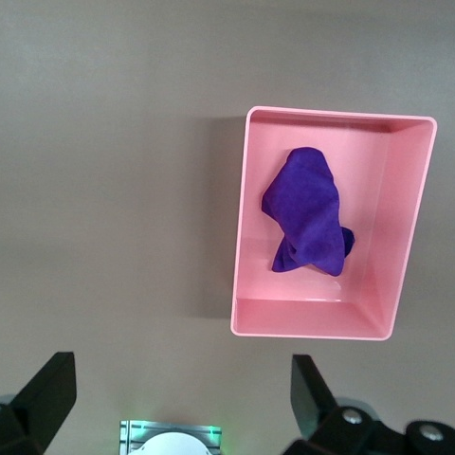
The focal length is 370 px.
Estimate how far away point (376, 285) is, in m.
0.579
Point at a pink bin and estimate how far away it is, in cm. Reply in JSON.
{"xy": [376, 154], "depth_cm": 56.1}
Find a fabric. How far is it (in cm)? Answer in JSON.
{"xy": [300, 199], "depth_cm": 54.7}
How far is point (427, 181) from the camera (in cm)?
57.5
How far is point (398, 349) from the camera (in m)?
0.662
